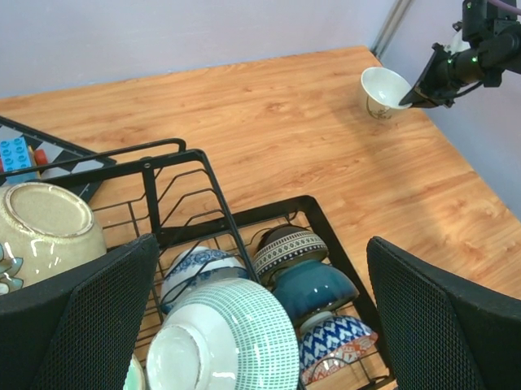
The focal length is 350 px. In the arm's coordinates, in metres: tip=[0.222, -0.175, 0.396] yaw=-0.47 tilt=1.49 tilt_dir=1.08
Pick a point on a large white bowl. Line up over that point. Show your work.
Large white bowl: at (224, 344)
Where the gripper would land: (233, 311)
Gap right in the picture ≈ -0.004 m
Gap up in the picture ≈ -0.020 m
Picture right, in the arm's axes = (cos(yaw), sin(yaw)) = (cos(-0.47), sin(-0.47)) = (0.892, -0.453)
Picture up, in the arm's axes = (-sin(yaw), cos(yaw)) = (0.453, 0.892)
Move = gap right · picture right + gap up · picture up = -0.004 · (0.892, -0.453) + (-0.020) · (0.453, 0.892) = (-0.013, -0.016) m
Target = tip + move = (0.222, -0.175) + (-0.013, -0.016) = (0.209, -0.191) m
Length of the move = √((-0.013)² + (-0.016)²) = 0.021 m
Already lined up (within 0.02 m)? 0.021 ≥ 0.02, so no
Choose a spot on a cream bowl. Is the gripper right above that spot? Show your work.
Cream bowl: at (22, 233)
Where the gripper would land: (233, 311)
Gap right in the picture ≈ -0.137 m
Gap up in the picture ≈ 0.035 m
Picture right, in the arm's axes = (cos(yaw), sin(yaw)) = (cos(-0.47), sin(-0.47)) = (0.892, -0.453)
Picture up, in the arm's axes = (-sin(yaw), cos(yaw)) = (0.453, 0.892)
Move = gap right · picture right + gap up · picture up = -0.137 · (0.892, -0.453) + 0.035 · (0.453, 0.892) = (-0.106, 0.093) m
Target = tip + move = (0.222, -0.175) + (-0.106, 0.093) = (0.116, -0.082) m
Length of the move = √((-0.106)² + 0.093²) = 0.141 m
Lined up (within 0.02 m)? 0.141 ≥ 0.02, so no
